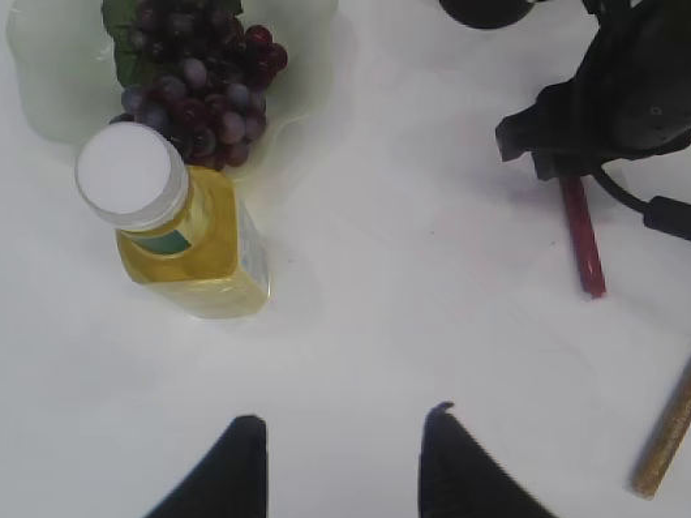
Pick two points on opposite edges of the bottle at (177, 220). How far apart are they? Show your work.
True size ≈ 6.5 cm
Edge pixels: (120, 255), (233, 188)
Apparent size = √((233 − 120)² + (255 − 188)²) = 131 px
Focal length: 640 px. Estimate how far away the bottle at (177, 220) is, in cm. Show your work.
Depth = focal length × true size / apparent size = 640 × 6.5 / 131 = 31.8 cm
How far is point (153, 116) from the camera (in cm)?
35.6
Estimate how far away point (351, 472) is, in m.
0.42
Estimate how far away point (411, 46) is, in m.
0.47
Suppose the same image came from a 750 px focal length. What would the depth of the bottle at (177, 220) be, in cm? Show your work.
Depth = focal length × true size / apparent size = 750 × 6.5 / 131 = 37.2 cm
